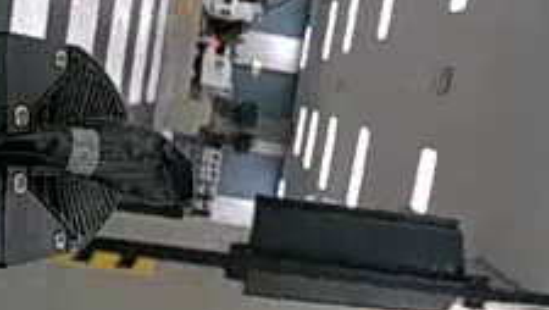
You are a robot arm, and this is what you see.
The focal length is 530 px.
[request] From the camera's viewpoint, is pixel (528,106) closer in than pixel (457,164)?
[reply] Yes.
[request] what is distance of pixel (186,257) to the camera
[reply] Approximately 1.56 meters.
[request] How far is pixel (128,220) located from pixel (350,169)?
[reply] Approximately 4.88 meters.
